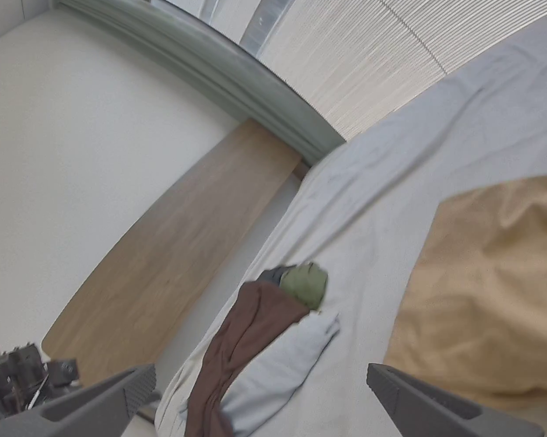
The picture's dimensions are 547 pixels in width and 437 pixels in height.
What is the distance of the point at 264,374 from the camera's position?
31.1 centimetres

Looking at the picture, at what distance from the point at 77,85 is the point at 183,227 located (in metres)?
1.082

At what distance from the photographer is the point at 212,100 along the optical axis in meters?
1.305

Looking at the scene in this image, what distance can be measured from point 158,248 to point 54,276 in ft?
1.452

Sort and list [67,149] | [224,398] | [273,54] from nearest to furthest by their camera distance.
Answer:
[224,398] → [67,149] → [273,54]

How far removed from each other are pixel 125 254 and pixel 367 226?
83.3cm

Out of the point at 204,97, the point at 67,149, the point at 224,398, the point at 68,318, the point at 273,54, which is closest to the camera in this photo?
the point at 224,398

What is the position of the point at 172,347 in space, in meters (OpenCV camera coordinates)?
(-0.383, 0.479, 0.716)

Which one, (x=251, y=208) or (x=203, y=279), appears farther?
(x=251, y=208)

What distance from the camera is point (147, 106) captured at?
3.588 feet

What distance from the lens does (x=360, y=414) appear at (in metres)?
0.186

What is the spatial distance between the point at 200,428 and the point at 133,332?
54.2cm

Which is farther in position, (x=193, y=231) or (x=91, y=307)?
(x=193, y=231)

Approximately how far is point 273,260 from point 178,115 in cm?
98.3

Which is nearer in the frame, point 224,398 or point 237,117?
point 224,398

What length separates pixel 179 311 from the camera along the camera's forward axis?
768 millimetres

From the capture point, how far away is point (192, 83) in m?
1.268

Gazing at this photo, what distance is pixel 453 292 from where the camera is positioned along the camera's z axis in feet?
0.560

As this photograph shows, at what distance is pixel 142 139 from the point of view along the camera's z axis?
1.013m

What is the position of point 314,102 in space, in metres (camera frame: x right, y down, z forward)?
(0.224, -0.633, 1.180)

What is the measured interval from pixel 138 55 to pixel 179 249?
4.377 ft

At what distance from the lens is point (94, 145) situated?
0.887 metres

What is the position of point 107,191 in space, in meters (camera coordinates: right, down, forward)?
(-0.717, -0.140, 0.848)
